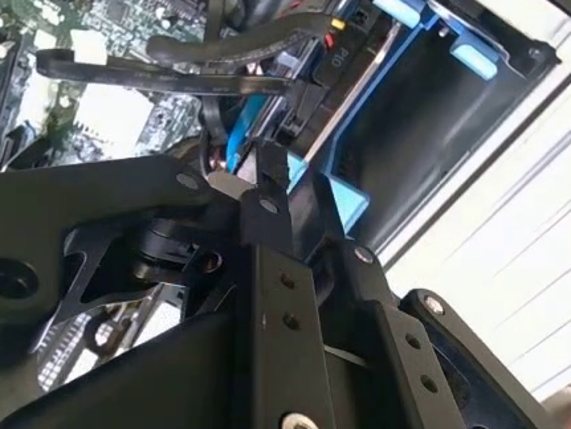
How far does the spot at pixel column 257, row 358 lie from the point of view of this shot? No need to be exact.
7 centimeters.
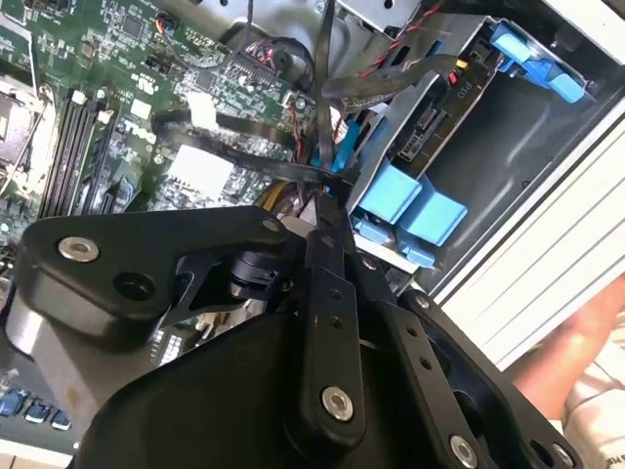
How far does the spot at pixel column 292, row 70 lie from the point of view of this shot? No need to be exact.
29 centimeters.
